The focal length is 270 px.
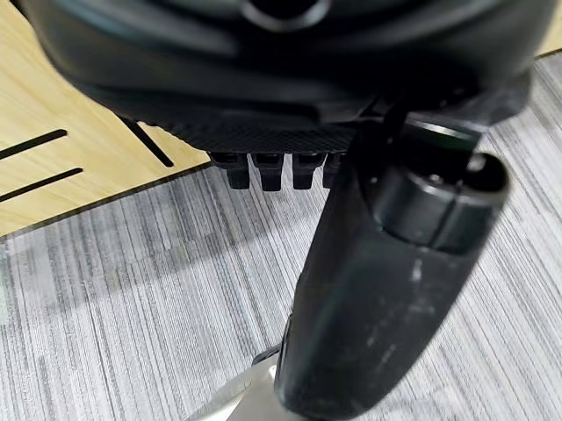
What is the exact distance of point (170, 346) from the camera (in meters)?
0.557

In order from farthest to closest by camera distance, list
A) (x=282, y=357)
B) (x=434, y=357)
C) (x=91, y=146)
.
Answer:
(x=434, y=357) > (x=91, y=146) > (x=282, y=357)

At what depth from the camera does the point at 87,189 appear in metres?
0.509

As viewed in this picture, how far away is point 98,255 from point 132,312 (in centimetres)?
15.3

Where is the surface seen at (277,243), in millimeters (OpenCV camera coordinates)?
(-39, 49, 612)

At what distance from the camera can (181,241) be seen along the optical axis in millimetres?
612

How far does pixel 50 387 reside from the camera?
53.5 centimetres

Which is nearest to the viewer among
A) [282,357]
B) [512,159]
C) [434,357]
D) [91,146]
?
[282,357]

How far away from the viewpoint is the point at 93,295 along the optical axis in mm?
580

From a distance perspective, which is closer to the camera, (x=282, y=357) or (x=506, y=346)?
(x=282, y=357)

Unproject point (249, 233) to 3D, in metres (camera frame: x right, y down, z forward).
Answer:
(-0.104, 0.027, 0.617)

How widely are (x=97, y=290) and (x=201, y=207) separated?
0.282 meters

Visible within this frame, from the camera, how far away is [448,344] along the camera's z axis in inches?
21.96

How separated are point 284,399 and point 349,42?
0.321 feet

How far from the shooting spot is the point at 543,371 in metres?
0.546

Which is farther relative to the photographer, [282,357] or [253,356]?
[253,356]

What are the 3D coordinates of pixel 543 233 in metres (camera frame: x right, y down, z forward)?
(0.577, 0.027, 0.622)

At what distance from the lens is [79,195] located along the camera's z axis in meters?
0.518

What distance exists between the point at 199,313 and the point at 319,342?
0.571 metres

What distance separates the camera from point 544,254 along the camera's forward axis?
1.999ft

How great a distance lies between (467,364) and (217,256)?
1.875 feet

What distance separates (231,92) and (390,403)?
644mm
